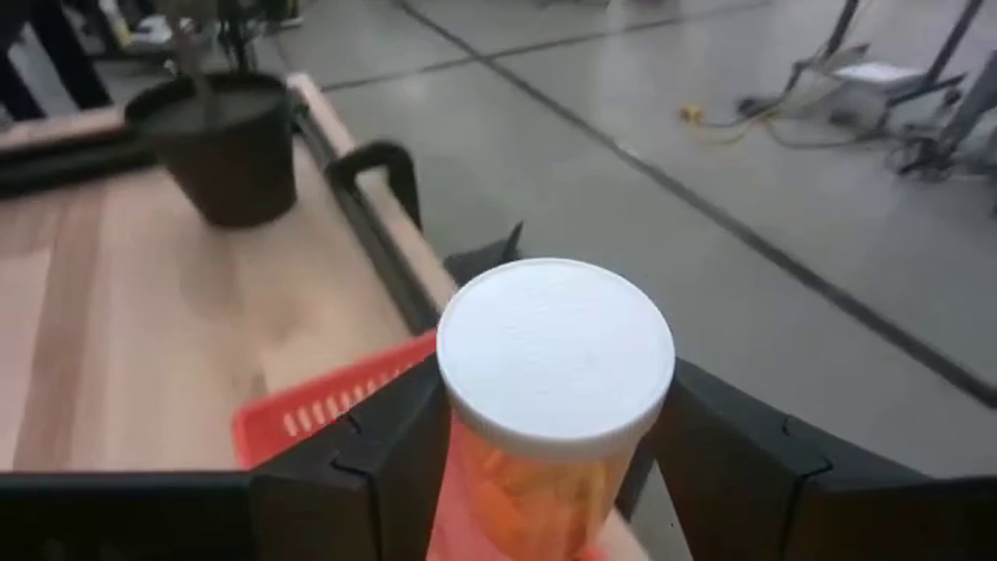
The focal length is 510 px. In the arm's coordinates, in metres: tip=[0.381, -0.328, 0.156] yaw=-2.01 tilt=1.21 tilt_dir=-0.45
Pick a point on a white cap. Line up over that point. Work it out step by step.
White cap: pixel (555, 348)
Spot straight below the gripper: (548, 369)
Offset right in the picture: about -0.001 m
Offset up in the picture: about -0.009 m (measured parallel to the ground, though from here the point appears above the landing spot)
Picture right, in the arm's axes = (cos(yaw), sin(yaw)) = (cos(-2.01), sin(-2.01)) = (-0.425, -0.905)
Picture up, in the arm's axes = (-sin(yaw), cos(yaw)) = (0.905, -0.425)
Move = offset right * picture right + offset up * picture up = -0.001 * (-0.425, -0.905) + (-0.009) * (0.905, -0.425) = (-0.008, 0.005) m
New position = tip + move = (0.381, -0.328) + (-0.008, 0.005) = (0.373, -0.323) m
Distance to move = sqrt((-0.008)^2 + 0.005^2) = 0.009 m
Lined up before the move (within 0.02 m)? 0.009 < 0.02, so yes
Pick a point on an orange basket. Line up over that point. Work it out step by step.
Orange basket: pixel (282, 418)
Spot straight below the gripper: (548, 369)
Offset right in the picture: about -0.108 m
Offset up in the picture: about 0.067 m (measured parallel to the ground, though from here the point appears below the landing spot)
Picture right, in the arm's axes = (cos(yaw), sin(yaw)) = (cos(-2.01), sin(-2.01)) = (-0.425, -0.905)
Picture up, in the arm's axes = (-sin(yaw), cos(yaw)) = (0.905, -0.425)
Move = offset right * picture right + offset up * picture up = -0.108 * (-0.425, -0.905) + 0.067 * (0.905, -0.425) = (0.107, 0.069) m
New position = tip + move = (0.381, -0.328) + (0.107, 0.069) = (0.488, -0.259) m
Distance to move = sqrt(0.107^2 + 0.069^2) = 0.127 m
Lined up before the move (within 0.02 m)? 0.127 >= 0.02, so no
